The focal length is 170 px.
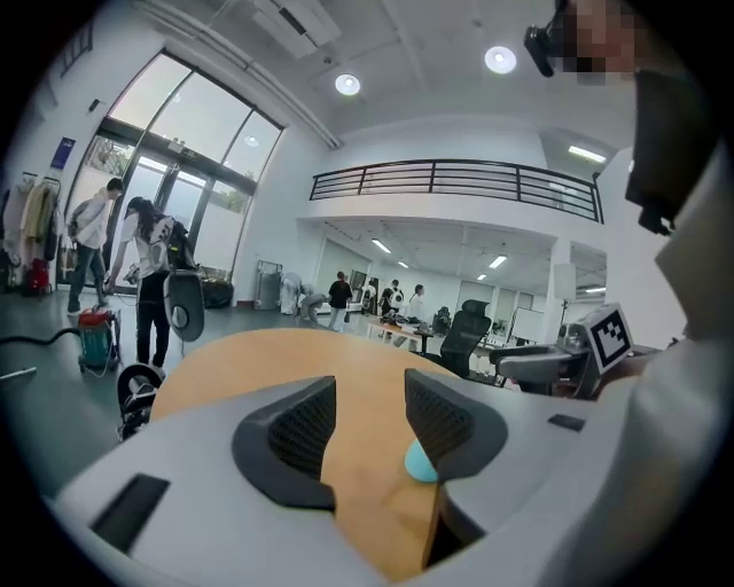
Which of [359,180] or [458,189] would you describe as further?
[359,180]

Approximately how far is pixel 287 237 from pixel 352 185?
1870 millimetres

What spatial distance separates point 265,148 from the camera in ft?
9.035

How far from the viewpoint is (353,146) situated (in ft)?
11.279

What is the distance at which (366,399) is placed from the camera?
40.1 cm

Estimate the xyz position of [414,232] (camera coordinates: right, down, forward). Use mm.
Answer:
(1034, -1309, 3624)

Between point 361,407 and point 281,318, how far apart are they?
337.1cm

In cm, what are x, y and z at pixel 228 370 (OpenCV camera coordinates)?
(-34.8, 20.0, 34.5)

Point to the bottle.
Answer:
[418,463]

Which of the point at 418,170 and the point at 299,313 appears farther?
the point at 299,313

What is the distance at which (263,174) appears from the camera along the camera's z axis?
2840 millimetres

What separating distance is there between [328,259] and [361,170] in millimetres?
2654

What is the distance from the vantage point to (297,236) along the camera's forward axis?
390.2 cm

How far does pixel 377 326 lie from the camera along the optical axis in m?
2.701

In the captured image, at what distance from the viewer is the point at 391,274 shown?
19.857 feet

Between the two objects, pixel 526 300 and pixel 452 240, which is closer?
pixel 452 240

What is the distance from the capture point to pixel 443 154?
8.157ft

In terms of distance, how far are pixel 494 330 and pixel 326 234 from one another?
663.8 cm
